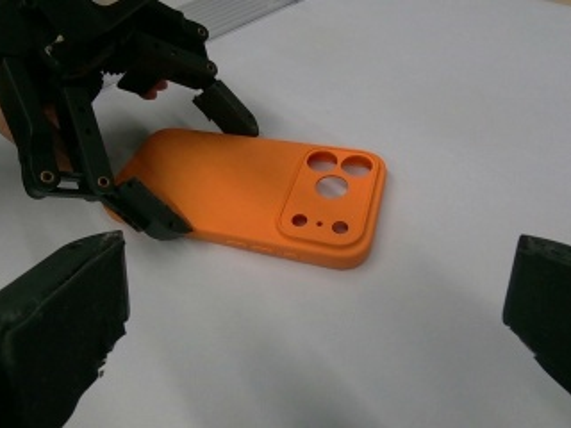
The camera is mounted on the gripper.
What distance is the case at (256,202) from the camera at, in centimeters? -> around 20.5 centimeters
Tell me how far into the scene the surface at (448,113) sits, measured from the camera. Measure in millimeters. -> around 254 millimeters
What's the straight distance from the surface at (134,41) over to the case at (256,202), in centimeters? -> around 10.3 centimeters
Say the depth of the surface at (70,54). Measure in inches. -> around 6.7 inches
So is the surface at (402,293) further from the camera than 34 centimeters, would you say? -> nope
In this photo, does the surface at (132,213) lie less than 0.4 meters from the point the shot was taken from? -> yep
